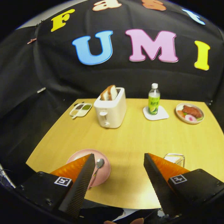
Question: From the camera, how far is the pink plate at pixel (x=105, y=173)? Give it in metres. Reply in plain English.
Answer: 0.321 metres or so.

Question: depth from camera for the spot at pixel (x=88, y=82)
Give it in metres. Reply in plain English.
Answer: Around 0.782 metres.

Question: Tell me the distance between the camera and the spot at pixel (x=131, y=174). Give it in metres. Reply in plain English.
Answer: About 0.303 metres.

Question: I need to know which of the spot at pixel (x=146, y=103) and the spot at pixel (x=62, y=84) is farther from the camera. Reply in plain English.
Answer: That's the spot at pixel (x=62, y=84).

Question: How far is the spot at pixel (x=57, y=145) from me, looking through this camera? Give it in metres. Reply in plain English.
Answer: It's about 0.504 metres away.

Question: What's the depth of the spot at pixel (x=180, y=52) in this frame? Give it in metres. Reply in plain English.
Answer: It's about 0.445 metres away.

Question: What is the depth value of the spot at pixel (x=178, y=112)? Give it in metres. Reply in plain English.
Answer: I'd say 0.513 metres.

